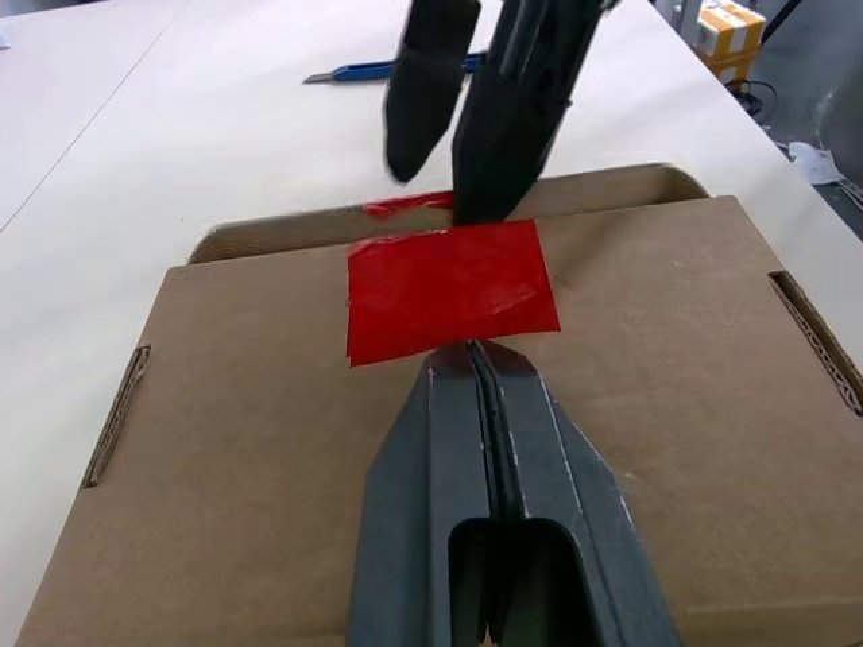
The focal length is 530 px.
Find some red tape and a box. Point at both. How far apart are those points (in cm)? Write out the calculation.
Red tape: at (438, 289), depth ~ 12.1 cm
Box: at (693, 363), depth ~ 10.3 cm
Difference across the image ~ 5.2 cm
Depth difference = 12.1 - 10.3 = 1.8 cm
Total distance = sqrt(difference across the image**2 + depth difference**2) = sqrt(5.2**2 + 1.8**2) = 5.5 cm
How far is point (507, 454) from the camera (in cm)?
6.4
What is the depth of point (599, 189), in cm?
14.9
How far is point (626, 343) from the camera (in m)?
0.107
